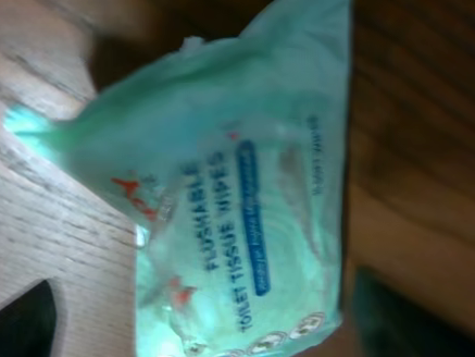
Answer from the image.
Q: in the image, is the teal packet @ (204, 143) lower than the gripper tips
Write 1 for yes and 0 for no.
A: 0
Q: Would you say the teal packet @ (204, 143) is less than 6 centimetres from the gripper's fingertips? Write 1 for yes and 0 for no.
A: 1
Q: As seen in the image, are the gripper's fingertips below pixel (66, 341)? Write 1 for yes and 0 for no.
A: 0
